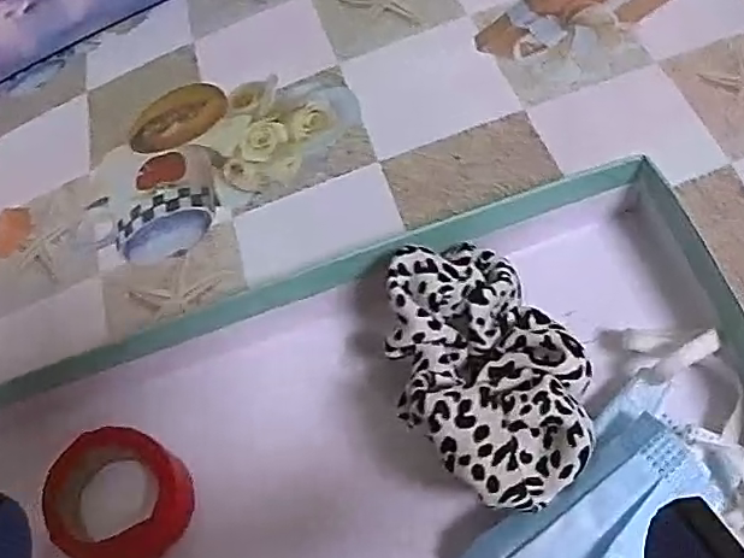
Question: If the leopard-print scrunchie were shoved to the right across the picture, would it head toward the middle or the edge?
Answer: The edge.

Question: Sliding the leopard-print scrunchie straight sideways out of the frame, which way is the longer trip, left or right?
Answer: Left.

